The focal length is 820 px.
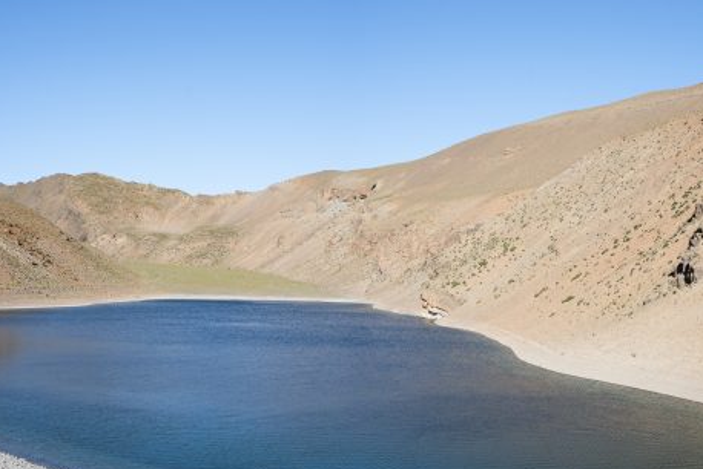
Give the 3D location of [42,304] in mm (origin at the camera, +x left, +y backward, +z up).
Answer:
(29992, -80483, -6793)

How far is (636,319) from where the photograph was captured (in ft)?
135

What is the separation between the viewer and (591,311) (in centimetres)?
4616

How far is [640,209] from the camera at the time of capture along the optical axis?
187ft

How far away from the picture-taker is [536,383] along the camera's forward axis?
34.7 meters

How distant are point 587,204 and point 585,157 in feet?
46.5

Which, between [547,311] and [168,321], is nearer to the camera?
[547,311]

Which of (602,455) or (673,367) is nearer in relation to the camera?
(602,455)

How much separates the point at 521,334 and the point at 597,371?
567 inches

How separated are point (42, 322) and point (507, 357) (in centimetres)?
3684

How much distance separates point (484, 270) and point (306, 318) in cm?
1608

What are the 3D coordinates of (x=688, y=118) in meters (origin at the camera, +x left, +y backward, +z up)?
(-28.45, -68.56, 9.77)

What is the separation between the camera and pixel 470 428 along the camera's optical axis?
84.9 feet

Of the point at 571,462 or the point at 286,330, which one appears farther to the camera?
the point at 286,330

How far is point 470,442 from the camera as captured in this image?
23996 millimetres

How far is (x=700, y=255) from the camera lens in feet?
136

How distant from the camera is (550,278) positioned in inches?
2235

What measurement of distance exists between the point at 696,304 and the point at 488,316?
2342cm

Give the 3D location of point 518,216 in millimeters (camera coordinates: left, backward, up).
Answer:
(-16164, -79107, 1703)

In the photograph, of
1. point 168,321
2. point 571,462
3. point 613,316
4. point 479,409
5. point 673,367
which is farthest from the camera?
point 168,321

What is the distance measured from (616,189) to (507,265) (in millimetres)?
10753

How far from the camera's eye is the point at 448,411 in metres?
28.6

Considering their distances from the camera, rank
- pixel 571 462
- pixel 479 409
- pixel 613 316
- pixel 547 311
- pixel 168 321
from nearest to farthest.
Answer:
pixel 571 462
pixel 479 409
pixel 613 316
pixel 547 311
pixel 168 321
